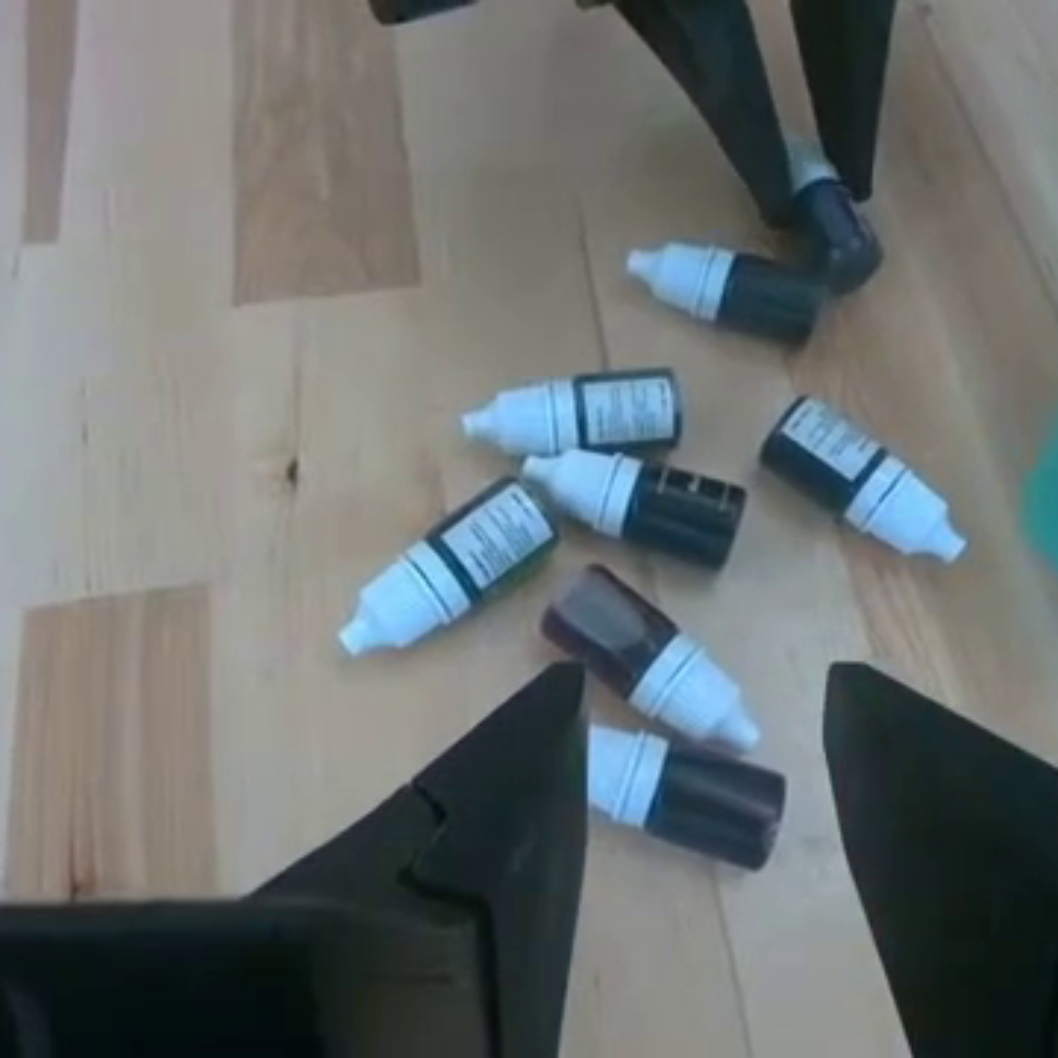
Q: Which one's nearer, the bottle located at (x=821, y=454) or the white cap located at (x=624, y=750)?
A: The white cap
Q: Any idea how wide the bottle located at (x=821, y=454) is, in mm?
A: Approx. 17 mm
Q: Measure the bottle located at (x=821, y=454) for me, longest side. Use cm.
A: Approx. 4.9 cm
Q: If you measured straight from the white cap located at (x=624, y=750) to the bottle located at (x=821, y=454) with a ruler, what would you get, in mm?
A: Approx. 78 mm
